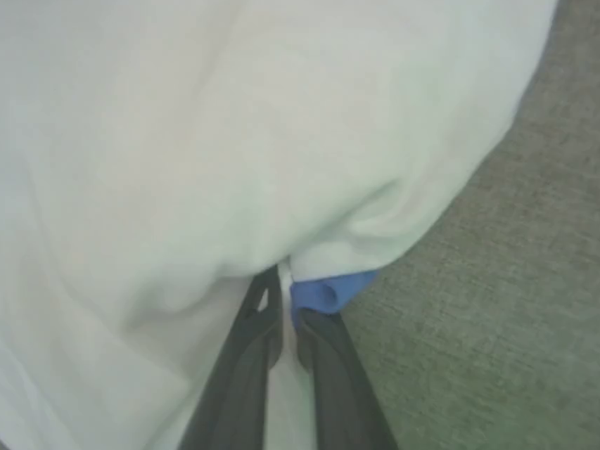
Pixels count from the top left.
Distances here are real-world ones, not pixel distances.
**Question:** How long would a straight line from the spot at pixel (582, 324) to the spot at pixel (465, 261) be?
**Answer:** Close to 1.1 inches.

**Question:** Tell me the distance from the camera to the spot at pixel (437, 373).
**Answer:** Somewhere near 3.4 inches.

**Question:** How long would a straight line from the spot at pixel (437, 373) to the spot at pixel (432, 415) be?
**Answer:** ~0.4 inches

